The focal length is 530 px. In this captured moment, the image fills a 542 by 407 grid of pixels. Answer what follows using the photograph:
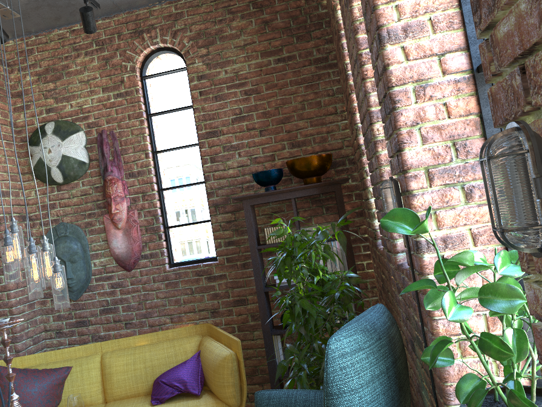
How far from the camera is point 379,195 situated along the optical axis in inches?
101

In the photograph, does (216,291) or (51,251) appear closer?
(51,251)

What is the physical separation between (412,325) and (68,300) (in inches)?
65.8

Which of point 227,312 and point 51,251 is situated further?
point 227,312

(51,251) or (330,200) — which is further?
(330,200)

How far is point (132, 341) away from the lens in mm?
4003

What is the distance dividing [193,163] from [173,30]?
1.06 m

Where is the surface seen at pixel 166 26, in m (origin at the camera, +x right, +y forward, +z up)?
(-0.84, 4.15, 1.41)

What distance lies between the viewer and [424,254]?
1.69 m

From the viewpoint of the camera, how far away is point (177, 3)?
164 inches

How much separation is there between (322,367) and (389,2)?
166 centimetres

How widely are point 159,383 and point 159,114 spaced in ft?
6.79

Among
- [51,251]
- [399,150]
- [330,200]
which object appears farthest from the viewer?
[330,200]

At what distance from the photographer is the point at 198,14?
4.13 metres

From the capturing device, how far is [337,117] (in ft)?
13.2

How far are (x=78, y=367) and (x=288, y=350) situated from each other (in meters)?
1.75

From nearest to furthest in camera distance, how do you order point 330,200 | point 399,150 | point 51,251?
point 399,150 → point 51,251 → point 330,200

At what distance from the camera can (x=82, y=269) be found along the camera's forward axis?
4150 millimetres

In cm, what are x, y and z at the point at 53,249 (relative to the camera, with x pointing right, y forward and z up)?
(-115, 275, -24)

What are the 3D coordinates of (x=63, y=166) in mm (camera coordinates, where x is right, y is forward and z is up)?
(-1652, 4121, 291)

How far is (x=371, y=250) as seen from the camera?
12.4 ft

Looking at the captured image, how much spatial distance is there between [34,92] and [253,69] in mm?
1846

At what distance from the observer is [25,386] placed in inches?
136
